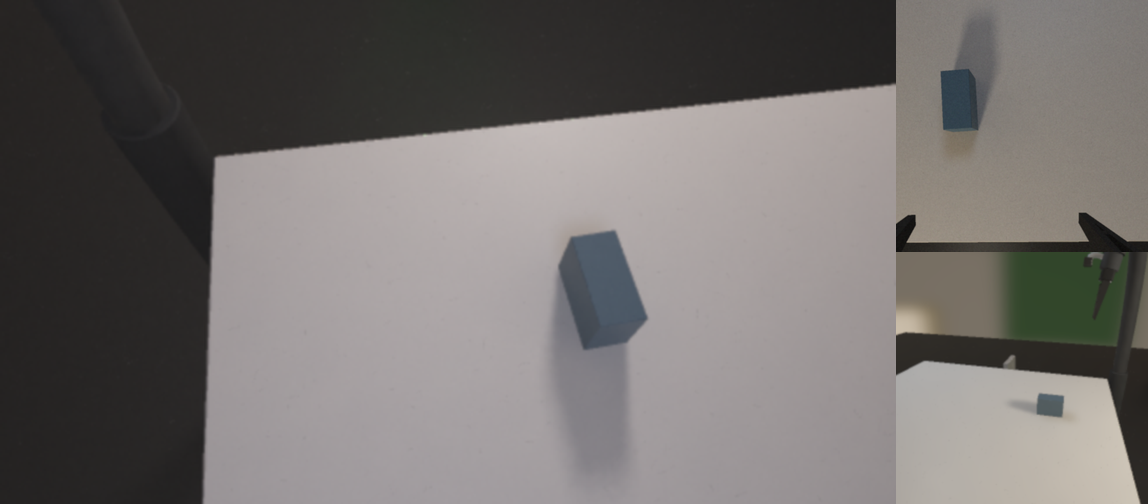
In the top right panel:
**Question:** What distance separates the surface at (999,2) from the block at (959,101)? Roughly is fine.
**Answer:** 21 cm

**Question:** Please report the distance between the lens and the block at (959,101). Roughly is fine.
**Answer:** 43 cm

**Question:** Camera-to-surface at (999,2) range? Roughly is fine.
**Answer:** 51 cm

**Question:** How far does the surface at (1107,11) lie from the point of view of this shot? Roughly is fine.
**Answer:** 51 cm

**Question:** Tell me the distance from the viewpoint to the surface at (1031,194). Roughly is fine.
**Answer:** 49 cm

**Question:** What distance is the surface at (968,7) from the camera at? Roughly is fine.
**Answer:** 51 cm

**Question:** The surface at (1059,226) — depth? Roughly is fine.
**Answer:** 48 cm

